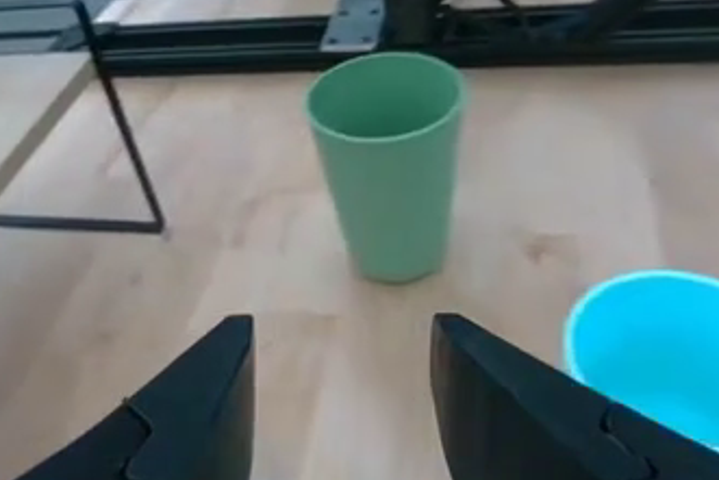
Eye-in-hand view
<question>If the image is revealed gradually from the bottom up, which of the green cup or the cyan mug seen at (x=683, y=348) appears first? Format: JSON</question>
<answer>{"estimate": "the cyan mug"}</answer>
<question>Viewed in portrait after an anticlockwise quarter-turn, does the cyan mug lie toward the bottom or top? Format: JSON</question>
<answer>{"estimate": "top"}</answer>
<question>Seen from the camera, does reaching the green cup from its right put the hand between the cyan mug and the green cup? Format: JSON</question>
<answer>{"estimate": "yes"}</answer>
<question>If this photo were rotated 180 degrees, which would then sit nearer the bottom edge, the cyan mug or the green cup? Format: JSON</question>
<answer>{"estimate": "the green cup"}</answer>
